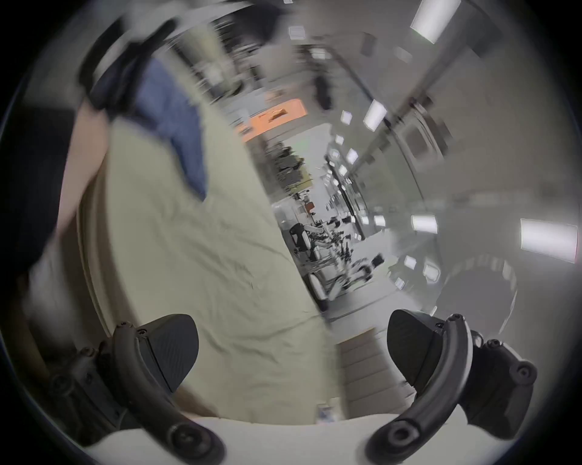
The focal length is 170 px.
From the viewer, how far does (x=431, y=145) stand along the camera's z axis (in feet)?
7.122

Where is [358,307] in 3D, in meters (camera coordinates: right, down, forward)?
(1.571, 1.742, 3.607)

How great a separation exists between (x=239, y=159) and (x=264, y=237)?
0.795m

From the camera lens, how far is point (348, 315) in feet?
11.599

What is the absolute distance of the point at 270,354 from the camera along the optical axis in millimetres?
386

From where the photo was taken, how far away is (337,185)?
24.944ft

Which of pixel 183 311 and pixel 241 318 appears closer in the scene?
pixel 183 311

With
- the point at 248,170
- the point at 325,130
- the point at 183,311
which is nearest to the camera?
the point at 183,311

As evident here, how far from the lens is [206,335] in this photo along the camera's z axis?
0.259 m

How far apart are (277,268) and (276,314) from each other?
0.294 metres

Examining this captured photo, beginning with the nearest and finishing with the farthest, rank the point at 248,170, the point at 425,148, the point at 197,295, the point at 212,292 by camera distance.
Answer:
the point at 197,295 → the point at 212,292 → the point at 248,170 → the point at 425,148

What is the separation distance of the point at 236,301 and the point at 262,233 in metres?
0.513

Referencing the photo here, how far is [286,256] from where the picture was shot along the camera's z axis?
111.7 cm

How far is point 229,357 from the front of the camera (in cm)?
26.9

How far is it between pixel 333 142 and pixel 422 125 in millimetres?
5613

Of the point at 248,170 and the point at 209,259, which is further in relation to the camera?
the point at 248,170

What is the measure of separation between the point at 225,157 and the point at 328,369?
1.299 metres

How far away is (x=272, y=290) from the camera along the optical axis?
2.073 ft

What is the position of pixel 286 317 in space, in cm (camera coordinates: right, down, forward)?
(-1.8, 32.5, 61.4)

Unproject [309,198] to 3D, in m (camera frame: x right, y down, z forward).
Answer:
(0.847, -1.566, 7.821)

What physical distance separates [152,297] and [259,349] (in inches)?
11.27

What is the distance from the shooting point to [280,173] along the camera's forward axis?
6746 mm

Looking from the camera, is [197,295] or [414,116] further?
[414,116]
